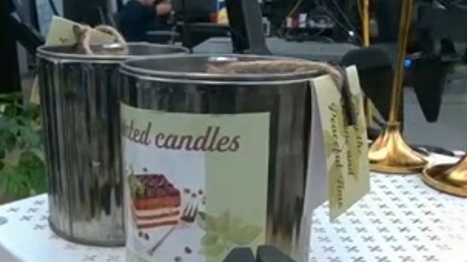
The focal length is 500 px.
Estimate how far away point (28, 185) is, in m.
0.598
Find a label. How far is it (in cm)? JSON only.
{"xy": [198, 154], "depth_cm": 15.7}
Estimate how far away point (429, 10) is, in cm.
52.8
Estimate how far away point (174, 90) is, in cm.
15.4
